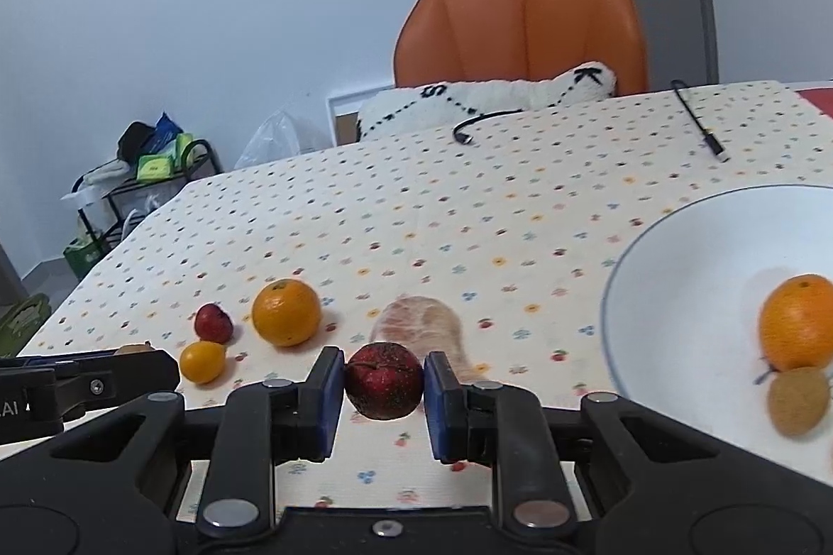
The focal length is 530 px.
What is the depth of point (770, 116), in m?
0.391
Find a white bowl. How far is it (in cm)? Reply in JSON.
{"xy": [692, 221], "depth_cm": 23.7}
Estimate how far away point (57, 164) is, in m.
2.125
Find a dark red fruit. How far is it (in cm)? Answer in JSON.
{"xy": [384, 380], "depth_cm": 12.6}
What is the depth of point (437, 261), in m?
0.335
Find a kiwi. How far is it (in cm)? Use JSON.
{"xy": [799, 399], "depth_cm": 14.1}
